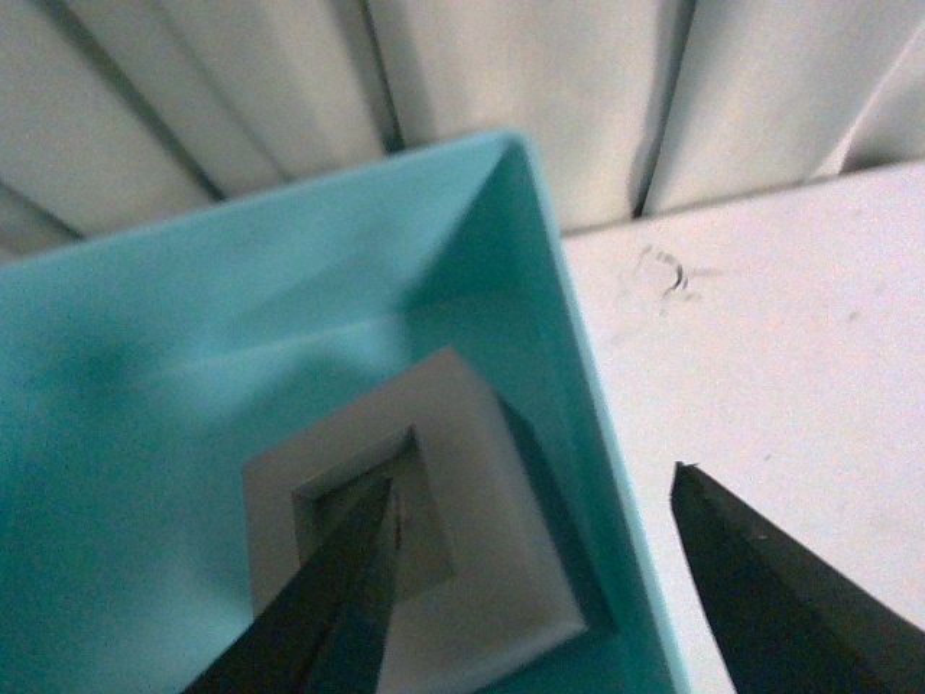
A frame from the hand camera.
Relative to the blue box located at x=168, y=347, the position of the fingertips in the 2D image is lower.
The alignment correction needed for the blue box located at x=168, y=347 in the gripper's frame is 16.9 centimetres to the left and 8.4 centimetres down.
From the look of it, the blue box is 31.2 centimetres from the camera.
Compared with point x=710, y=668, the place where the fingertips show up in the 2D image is higher.
